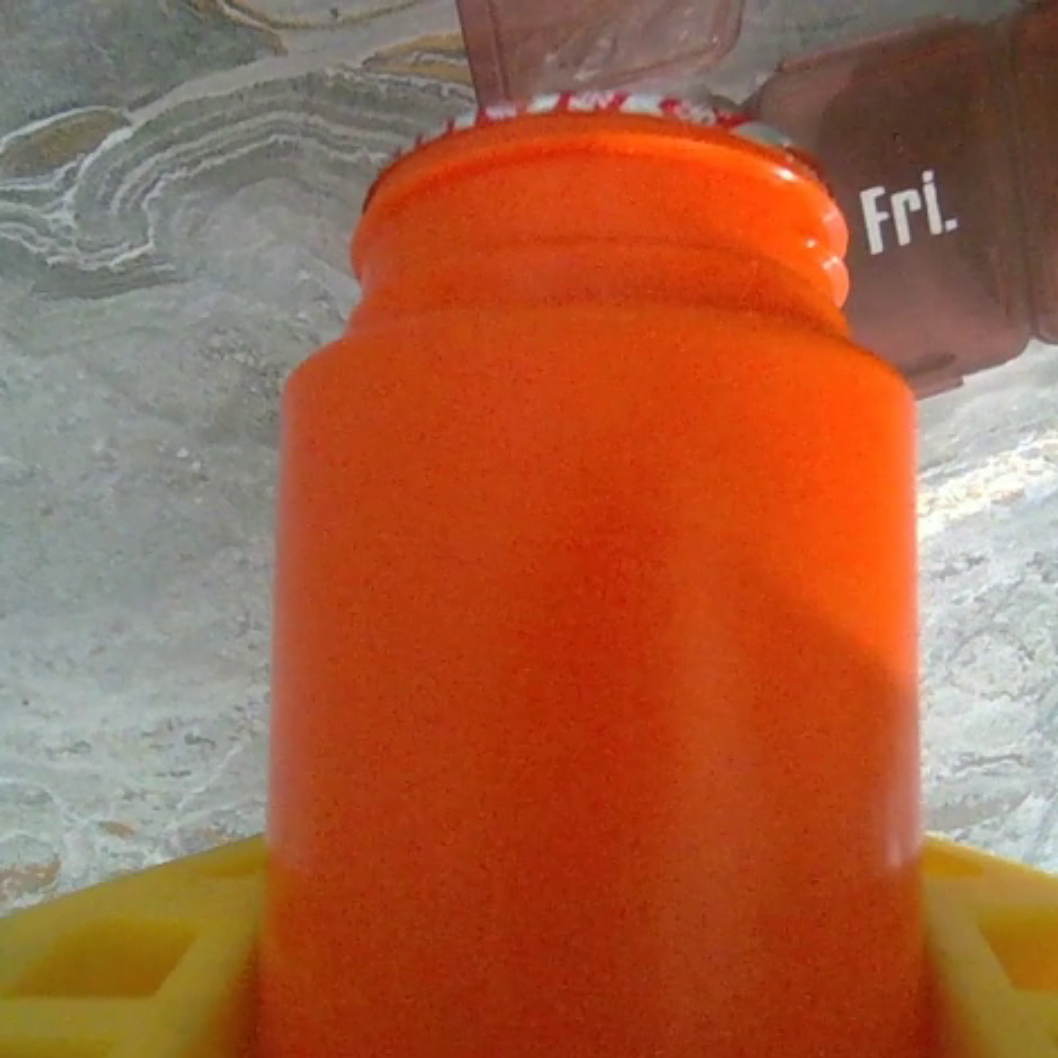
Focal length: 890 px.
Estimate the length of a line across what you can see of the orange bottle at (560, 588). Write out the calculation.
True size ~ 4.6 cm
Edge pixels: (278, 588), (915, 588)
Size in pixels = 915 - 278 = 637 px
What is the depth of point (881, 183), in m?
0.100
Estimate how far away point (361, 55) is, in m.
0.109
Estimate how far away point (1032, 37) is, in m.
0.099
